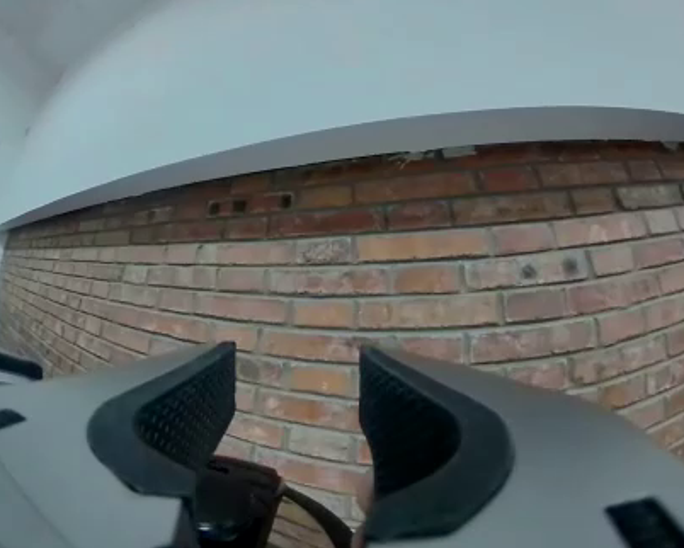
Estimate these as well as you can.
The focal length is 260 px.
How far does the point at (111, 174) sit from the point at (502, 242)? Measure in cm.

91.1

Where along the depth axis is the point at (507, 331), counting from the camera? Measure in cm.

39.8

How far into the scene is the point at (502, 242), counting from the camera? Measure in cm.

42.1

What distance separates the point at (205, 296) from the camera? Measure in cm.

51.5

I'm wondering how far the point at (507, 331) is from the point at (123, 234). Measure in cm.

98.4

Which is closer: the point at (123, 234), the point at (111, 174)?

point at (111, 174)

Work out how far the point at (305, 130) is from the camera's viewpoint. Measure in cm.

37.9

